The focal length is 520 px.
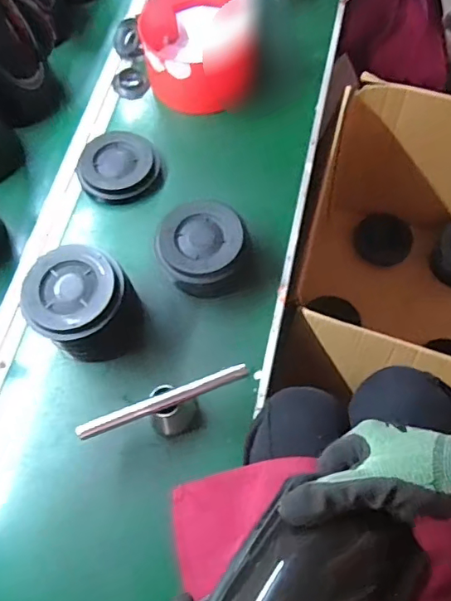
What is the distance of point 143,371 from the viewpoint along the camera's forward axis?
67.4 centimetres

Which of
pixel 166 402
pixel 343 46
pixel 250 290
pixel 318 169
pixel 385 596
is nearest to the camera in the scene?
pixel 385 596

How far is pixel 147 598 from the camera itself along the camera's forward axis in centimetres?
56.8

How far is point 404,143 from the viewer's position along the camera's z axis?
0.997 m

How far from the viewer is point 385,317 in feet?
3.706

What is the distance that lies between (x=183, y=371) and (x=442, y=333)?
652mm

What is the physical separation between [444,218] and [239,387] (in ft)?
2.286

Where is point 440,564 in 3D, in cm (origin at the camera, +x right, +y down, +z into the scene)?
(20.6, 25.3, 48.5)

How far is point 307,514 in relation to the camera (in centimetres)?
34.9

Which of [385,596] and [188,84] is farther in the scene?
[188,84]

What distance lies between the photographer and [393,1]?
1.224m

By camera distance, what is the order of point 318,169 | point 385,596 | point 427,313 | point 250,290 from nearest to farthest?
point 385,596
point 250,290
point 318,169
point 427,313

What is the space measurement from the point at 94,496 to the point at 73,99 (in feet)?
2.092

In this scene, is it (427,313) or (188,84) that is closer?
(188,84)

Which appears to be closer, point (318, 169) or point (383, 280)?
point (318, 169)

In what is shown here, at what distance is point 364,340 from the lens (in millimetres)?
710

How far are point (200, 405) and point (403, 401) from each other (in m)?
0.244

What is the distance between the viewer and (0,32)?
2.479ft

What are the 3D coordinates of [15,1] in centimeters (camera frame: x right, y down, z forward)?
(-29.6, -42.2, 75.5)

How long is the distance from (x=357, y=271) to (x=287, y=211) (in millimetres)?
467

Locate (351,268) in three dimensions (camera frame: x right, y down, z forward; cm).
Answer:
(28.5, -7.3, 117.7)

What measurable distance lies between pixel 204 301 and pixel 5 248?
1.009 feet

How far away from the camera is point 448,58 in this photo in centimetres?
131.8
